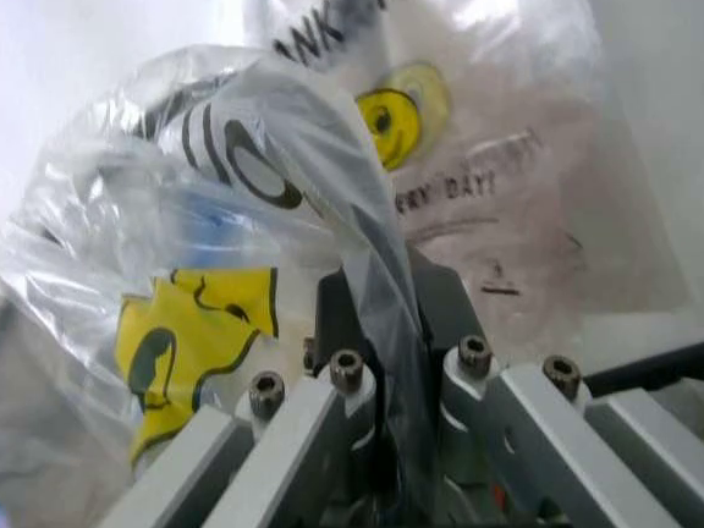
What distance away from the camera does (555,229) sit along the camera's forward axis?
0.941 feet

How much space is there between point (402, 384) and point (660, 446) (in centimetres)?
5.0

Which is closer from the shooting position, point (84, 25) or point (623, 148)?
point (623, 148)

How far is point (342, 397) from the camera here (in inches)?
3.14

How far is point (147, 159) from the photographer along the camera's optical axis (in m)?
0.15

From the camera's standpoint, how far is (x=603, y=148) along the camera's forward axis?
24.5 centimetres

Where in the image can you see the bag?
(363, 220)

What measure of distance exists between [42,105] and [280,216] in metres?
0.59

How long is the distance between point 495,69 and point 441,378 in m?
0.22

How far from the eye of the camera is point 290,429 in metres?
0.07

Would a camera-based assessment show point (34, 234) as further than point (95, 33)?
No

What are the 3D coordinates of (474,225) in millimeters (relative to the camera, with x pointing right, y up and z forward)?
(104, 24, 340)

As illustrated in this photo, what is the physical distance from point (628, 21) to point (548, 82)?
0.12 metres

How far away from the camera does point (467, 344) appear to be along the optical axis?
94 mm

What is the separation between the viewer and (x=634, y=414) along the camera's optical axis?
7.1cm

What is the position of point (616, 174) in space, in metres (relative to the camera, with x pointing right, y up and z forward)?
(0.161, 0.041, 0.246)

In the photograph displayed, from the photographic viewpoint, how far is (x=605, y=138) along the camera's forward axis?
24.2 cm

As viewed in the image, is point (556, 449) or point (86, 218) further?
point (86, 218)
